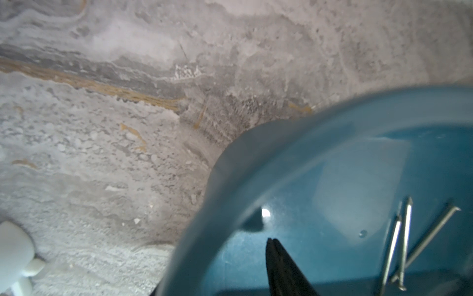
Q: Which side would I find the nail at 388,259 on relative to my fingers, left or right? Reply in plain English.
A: To bring the tool in line with the nail at 388,259, nudge it right.
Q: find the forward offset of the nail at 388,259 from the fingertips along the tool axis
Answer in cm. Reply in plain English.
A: Along the tool axis, the nail at 388,259 sits beyond the tool tip by 1.3 centimetres.
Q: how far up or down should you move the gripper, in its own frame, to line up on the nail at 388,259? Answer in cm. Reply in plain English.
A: In the tool frame, the vertical correction needed to align with the nail at 388,259 is 3.5 centimetres down.
